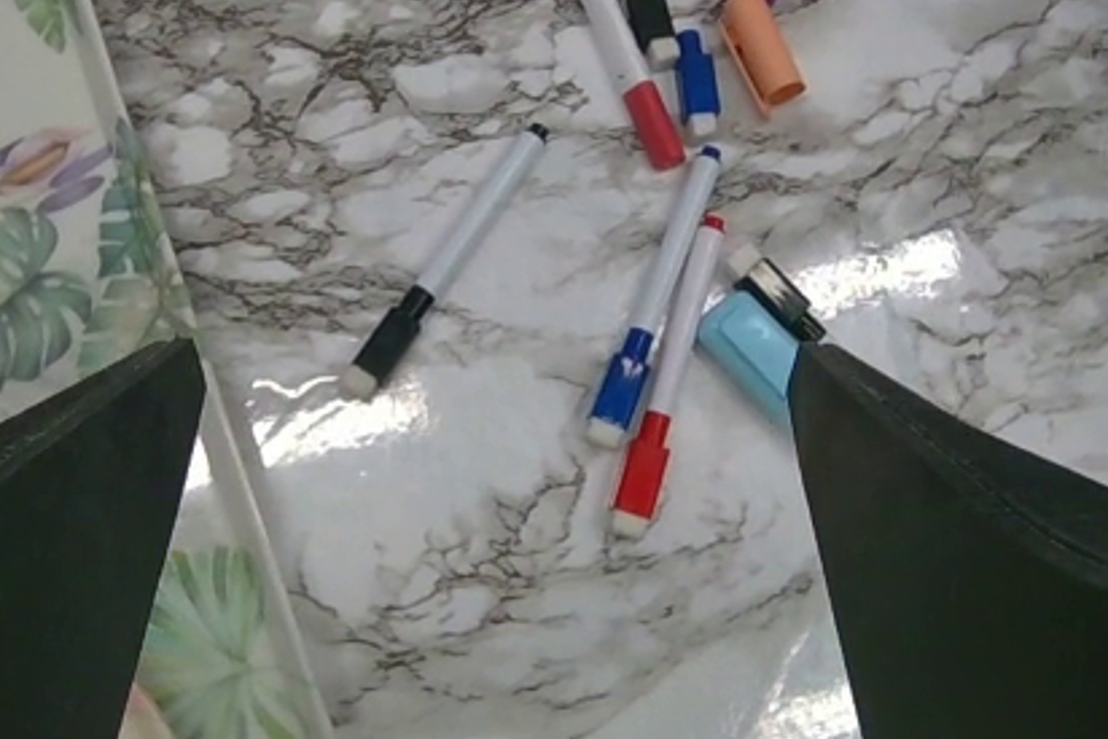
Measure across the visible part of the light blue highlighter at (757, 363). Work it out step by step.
Real size: about 2.4 cm
Edges: (737, 384), (788, 333)
Size in pixels = sqrt((788 - 737)^2 + (384 - 333)^2) = 72 px
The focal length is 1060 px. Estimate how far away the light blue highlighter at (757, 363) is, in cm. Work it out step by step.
Depth = focal length * real size / size in pixels = 1060 * 2.4 / 72 = 35.3 cm
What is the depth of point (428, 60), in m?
0.378
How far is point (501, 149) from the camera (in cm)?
37.2
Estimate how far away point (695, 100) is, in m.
0.371
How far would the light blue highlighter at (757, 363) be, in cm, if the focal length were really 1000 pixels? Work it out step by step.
Depth = focal length * real size / size in pixels = 1000 * 2.4 / 72 = 33.3 cm
